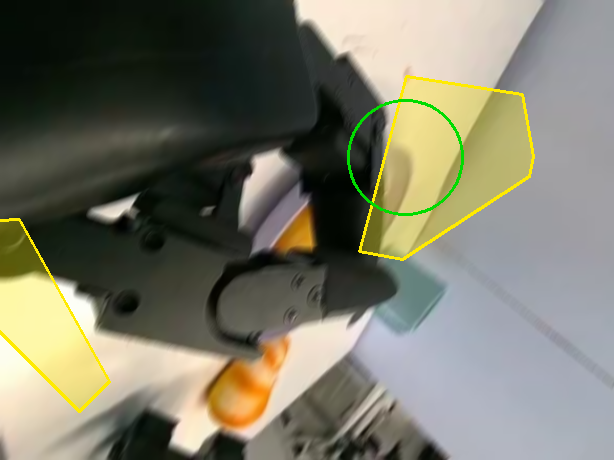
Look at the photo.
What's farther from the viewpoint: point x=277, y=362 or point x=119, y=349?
Probably point x=277, y=362.

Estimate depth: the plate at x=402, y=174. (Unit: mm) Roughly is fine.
Close to 374 millimetres.

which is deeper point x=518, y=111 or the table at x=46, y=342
point x=518, y=111

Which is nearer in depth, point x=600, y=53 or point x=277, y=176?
Point x=277, y=176 is nearer the lens.

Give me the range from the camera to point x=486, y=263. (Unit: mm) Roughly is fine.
Roughly 571 millimetres from the viewpoint.

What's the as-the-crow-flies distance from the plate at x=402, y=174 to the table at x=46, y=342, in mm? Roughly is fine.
~293 millimetres

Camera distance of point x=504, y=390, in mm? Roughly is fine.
The camera is 626 millimetres from point x=504, y=390.

